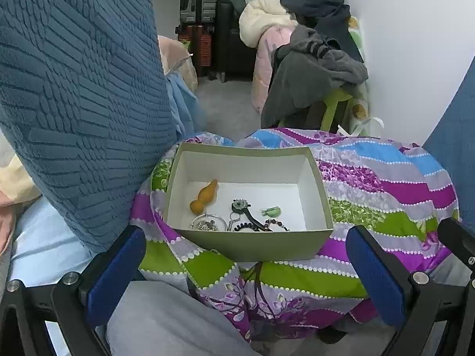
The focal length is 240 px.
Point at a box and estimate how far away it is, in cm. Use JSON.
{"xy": [250, 243], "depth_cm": 32.7}
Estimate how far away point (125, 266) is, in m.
0.084
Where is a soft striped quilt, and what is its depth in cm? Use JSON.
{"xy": [387, 175], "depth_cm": 55.2}
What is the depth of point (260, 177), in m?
0.494
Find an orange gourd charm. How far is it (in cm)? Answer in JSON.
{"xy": [205, 196], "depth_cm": 45.0}
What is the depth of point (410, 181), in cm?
53.0
